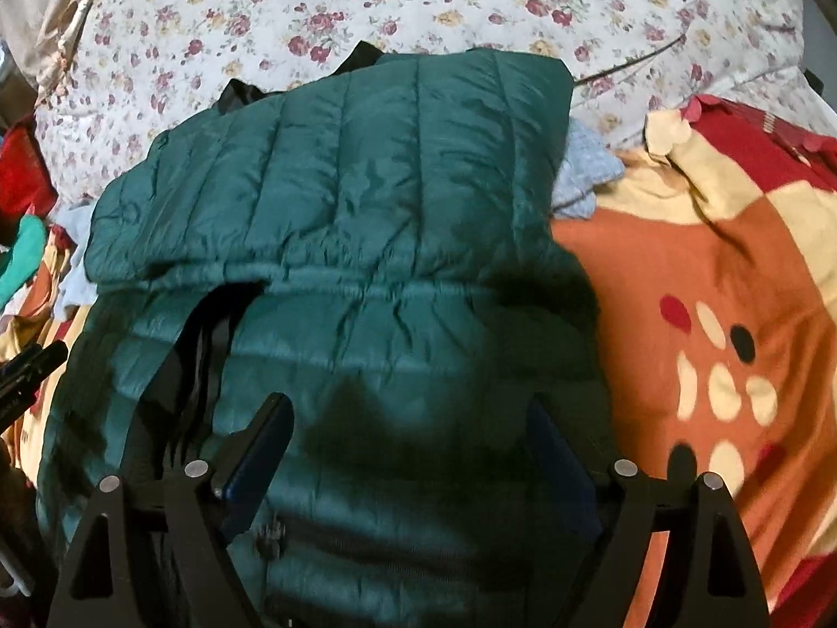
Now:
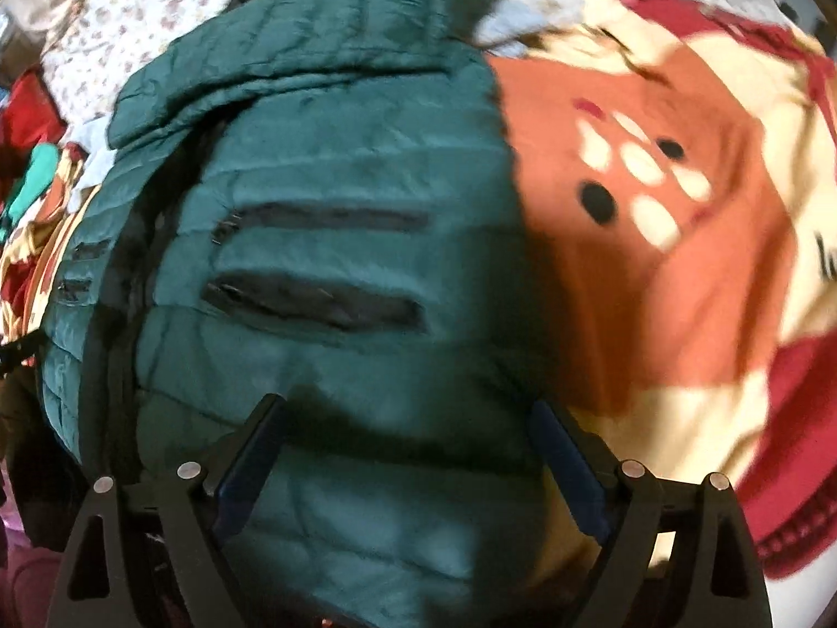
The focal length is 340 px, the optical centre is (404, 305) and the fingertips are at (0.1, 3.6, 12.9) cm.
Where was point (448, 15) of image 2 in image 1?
[532, 183]
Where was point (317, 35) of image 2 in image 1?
[348, 203]
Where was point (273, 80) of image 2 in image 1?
[288, 268]
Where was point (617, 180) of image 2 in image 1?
[703, 429]
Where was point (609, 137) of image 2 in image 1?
[696, 359]
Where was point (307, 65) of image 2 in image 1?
[339, 265]
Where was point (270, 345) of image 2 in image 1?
out of view
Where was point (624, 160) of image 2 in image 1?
[710, 396]
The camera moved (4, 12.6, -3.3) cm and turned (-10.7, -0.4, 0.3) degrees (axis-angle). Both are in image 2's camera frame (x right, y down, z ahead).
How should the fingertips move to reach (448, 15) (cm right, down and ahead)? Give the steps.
Match in image 1: (532, 183)
Lens distortion: noticeable, but triangulation still works here
Corrected for the turn = (532, 183) rotated by (10.7, 0.4, -0.3) degrees = (546, 104)
Shift in x = 546 - 448 = 98 px
Pixels from centre = 546 - 404 = 142 px
Depth = (focal length · move right - pixels from centre · move ahead) / shift = (340 · 4 - 142 · (-3.3)) / 98 = (1360 - (-468.6)) / 98 = 1828.6 / 98 = 18.7 cm
Right of the camera ≈ 3.4 cm
Down from the camera ≈ -22.1 cm
Offset = (right, down, depth) - fingertips = (3.4, -22.1, 18.7) - (0.1, 3.6, 12.9) = (3.3, -25.7, 5.8) cm
Between the fingers? no
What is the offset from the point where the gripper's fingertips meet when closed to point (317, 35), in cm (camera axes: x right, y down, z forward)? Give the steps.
Match in image 1: (348, 203)
Lens distortion: too large to triangulate
Estimated depth ≈ 19.3 cm
Right of the camera ≈ -6.6 cm
Down from the camera ≈ -20.7 cm
Offset = (right, down, depth) - fingertips = (-6.6, -20.7, 19.3) - (0.1, 3.6, 12.9) = (-6.7, -24.3, 6.4) cm
Between the fingers? no
